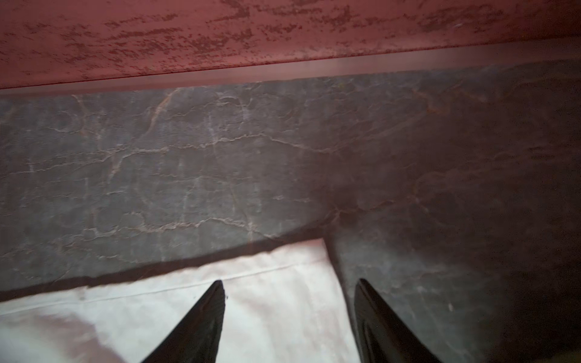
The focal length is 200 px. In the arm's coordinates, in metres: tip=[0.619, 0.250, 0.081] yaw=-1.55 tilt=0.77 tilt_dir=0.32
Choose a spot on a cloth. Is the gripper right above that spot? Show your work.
Cloth: pixel (285, 315)
Going straight down, the gripper lands at: (306, 271)
Gap right in the picture ≈ -0.017 m
Gap up in the picture ≈ -0.029 m
Picture right, in the arm's axes = (cos(yaw), sin(yaw)) = (cos(-1.55), sin(-1.55)) = (0.021, -1.000)
Picture up, in the arm's axes = (-sin(yaw), cos(yaw)) = (1.000, 0.021)
Move = gap right * picture right + gap up * picture up = -0.017 * (0.021, -1.000) + (-0.029) * (1.000, 0.021) = (-0.029, 0.016) m
Goal = tip + move = (0.619, 0.250) + (-0.029, 0.016) = (0.590, 0.266) m
Length of the move = sqrt((-0.029)^2 + 0.016^2) = 0.033 m
Lined up (within 0.02 m)? 0.033 >= 0.02, so no
